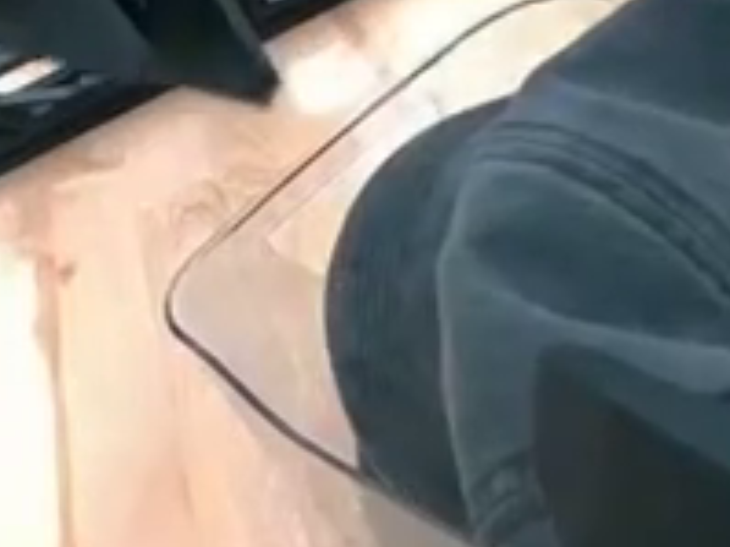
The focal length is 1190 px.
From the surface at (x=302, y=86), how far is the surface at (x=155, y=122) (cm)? 9.2 cm
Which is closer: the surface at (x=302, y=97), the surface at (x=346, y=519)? the surface at (x=346, y=519)
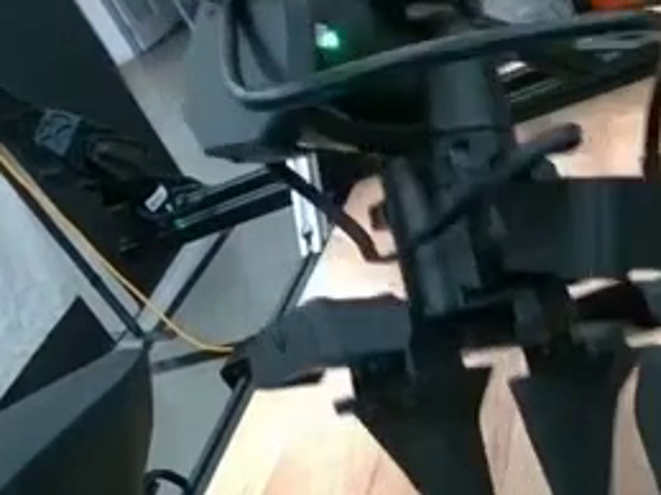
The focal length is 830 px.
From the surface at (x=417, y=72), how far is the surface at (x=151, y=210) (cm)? 62.2 cm
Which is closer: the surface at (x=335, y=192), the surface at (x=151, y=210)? the surface at (x=335, y=192)
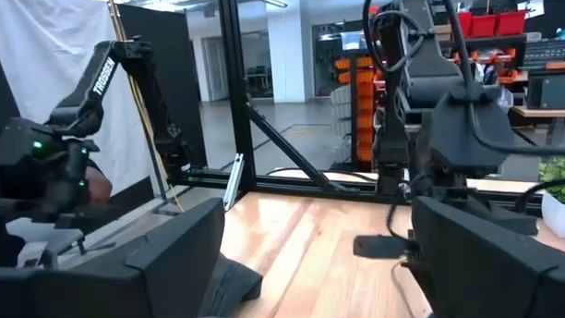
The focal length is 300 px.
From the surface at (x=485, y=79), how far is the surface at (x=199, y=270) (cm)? 242.7 cm
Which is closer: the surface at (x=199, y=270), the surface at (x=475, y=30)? the surface at (x=199, y=270)
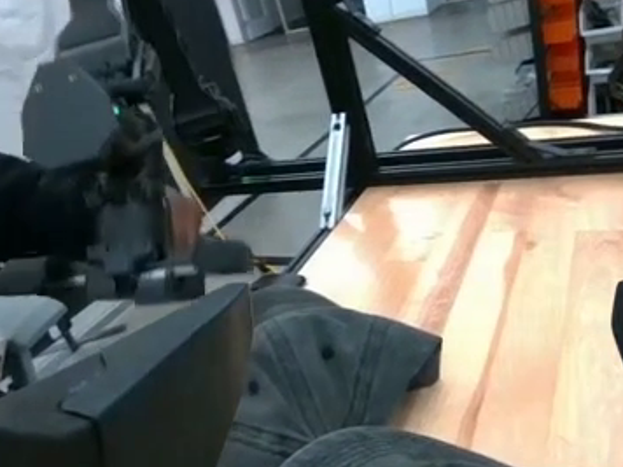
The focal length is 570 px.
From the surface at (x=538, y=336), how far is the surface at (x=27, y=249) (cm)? 54.2 cm
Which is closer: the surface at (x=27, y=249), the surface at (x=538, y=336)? the surface at (x=538, y=336)
